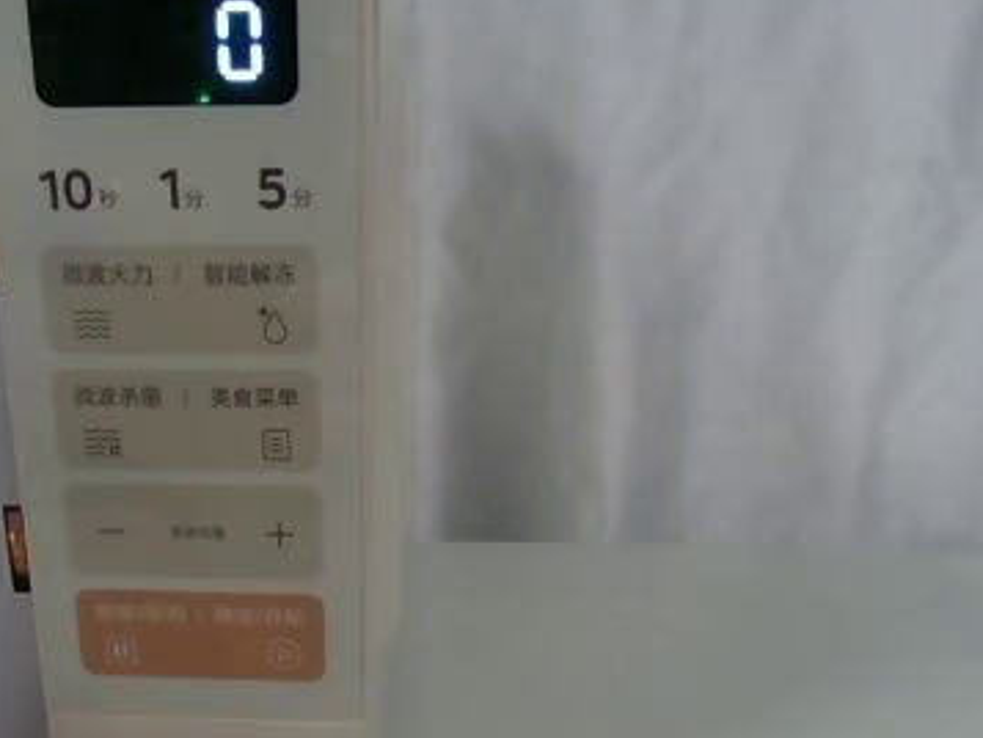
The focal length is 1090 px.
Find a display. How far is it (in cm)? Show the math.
Position in the image: (119, 42)
Edge pixels: (32, 43), (296, 37)
Span in the image = sqrt((296 - 32)^2 + (43 - 37)^2) = 264 px
Actual span ≈ 5.2 cm
Distance from the camera = focal length * actual span / span in the image = 1090 * 5.2 / 264 = 21.5 cm
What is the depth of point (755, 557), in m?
0.514
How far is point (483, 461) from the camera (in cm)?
61.4
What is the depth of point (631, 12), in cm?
52.5
